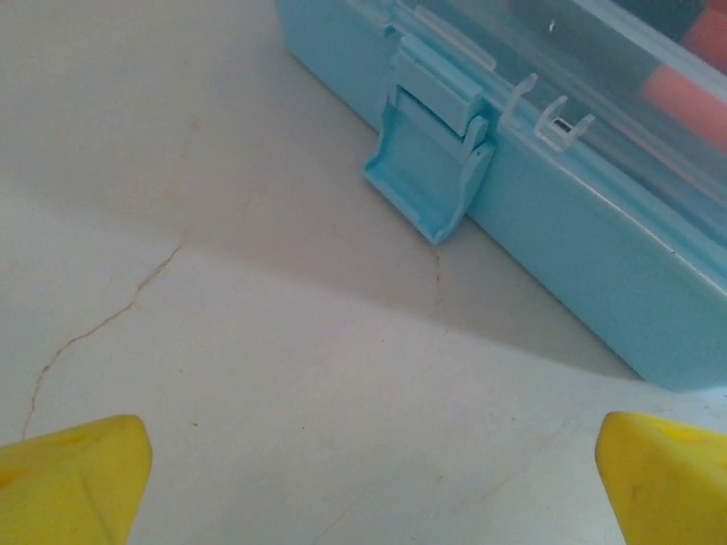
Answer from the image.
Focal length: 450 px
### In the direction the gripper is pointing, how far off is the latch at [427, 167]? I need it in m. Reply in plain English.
0.110 meters.

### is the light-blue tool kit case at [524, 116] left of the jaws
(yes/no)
no

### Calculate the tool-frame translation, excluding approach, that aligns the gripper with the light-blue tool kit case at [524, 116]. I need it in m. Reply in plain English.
Go 0.048 meters right and 0.056 meters up.

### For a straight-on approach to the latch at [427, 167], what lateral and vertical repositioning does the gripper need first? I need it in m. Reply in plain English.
Jog 0.023 meters right and 0.032 meters up.

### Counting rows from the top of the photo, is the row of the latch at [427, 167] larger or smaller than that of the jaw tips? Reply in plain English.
The row number is smaller for the latch at [427, 167].

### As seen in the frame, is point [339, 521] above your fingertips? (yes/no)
No.

